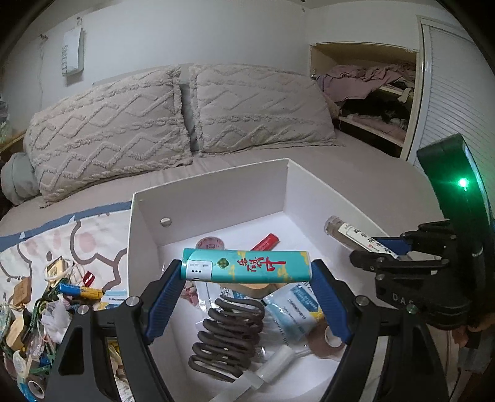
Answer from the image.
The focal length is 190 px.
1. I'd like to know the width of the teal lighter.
19 millimeters
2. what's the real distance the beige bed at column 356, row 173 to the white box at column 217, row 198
513 millimeters
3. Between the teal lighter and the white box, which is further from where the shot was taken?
The white box
